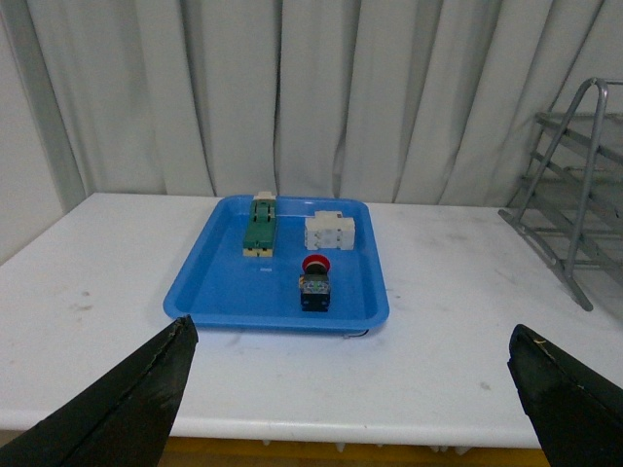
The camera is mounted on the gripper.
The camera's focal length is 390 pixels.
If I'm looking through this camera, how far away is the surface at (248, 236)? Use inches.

23.4

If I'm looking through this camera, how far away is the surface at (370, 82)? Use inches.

24.6

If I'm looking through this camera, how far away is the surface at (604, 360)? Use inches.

17.7

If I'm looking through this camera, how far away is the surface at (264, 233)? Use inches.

23.9

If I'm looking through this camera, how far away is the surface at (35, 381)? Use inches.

15.4

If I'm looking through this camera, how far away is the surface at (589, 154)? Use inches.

19.3

